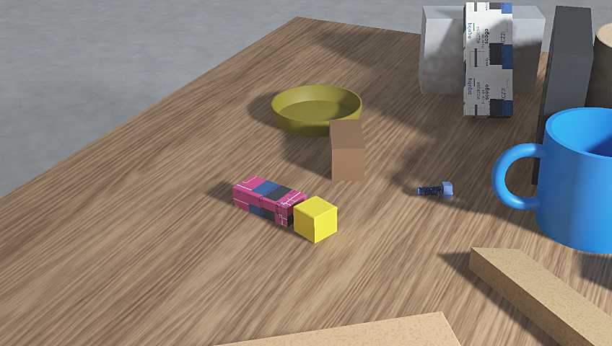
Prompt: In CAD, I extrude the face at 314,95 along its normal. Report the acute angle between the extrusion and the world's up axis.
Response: 76 degrees

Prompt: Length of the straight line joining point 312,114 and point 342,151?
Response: 14 cm

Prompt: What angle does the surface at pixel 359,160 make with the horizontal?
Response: 90 degrees

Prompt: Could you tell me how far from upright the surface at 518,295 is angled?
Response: 0 degrees

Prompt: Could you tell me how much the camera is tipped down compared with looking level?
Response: 30 degrees

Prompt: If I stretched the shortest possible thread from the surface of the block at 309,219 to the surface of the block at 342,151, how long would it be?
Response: 6 cm

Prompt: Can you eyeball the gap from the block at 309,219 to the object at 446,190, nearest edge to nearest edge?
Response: 8 cm

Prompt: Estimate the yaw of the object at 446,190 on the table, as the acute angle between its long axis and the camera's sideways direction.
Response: 3 degrees

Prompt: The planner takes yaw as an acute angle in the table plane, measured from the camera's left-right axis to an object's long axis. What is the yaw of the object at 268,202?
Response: 36 degrees

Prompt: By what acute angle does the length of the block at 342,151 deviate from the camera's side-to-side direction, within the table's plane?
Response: 90 degrees

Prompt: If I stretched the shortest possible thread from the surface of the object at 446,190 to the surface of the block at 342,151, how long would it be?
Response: 5 cm

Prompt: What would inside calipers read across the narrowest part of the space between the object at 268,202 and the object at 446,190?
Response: 9 cm

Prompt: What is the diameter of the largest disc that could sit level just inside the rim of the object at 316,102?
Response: 9 cm

